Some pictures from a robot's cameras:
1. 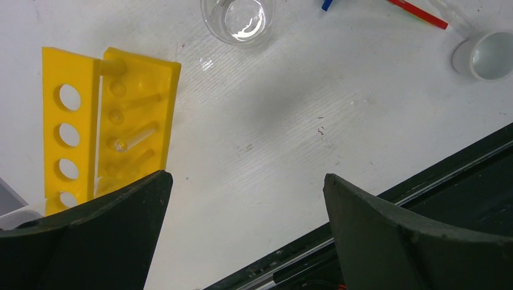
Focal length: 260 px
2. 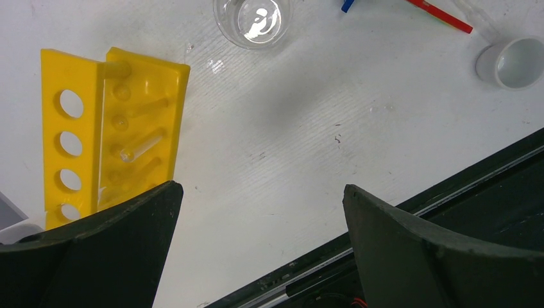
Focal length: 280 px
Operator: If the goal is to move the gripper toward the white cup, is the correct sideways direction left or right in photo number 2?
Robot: Right.
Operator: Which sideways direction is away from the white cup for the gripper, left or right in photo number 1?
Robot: Left.
